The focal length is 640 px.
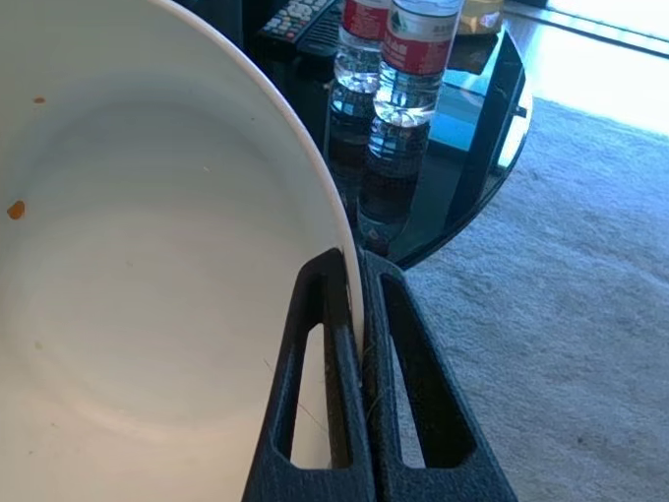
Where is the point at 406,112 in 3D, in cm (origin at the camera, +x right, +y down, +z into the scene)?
(7.2, -14.0, 66.2)

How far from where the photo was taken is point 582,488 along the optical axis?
893 millimetres

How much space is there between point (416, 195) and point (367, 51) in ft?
0.561

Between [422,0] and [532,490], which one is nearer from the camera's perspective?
[422,0]

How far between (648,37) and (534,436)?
1449mm

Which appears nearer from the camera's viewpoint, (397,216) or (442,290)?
(397,216)

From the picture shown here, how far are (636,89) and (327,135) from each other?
1.345m

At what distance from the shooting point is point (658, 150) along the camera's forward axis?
4.909 ft

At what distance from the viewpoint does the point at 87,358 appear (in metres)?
0.166

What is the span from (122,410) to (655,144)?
1588 mm

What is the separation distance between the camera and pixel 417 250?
1.811 feet

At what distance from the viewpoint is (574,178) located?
4.636 ft

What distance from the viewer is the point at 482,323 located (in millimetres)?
1101

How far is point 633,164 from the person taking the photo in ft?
4.774

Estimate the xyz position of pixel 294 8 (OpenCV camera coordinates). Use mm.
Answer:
(-51, -294, 791)

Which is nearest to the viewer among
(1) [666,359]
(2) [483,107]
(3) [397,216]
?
(3) [397,216]

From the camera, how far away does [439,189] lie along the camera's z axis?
0.615 meters

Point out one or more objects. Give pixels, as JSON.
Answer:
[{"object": "dish", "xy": [63, 273]}]
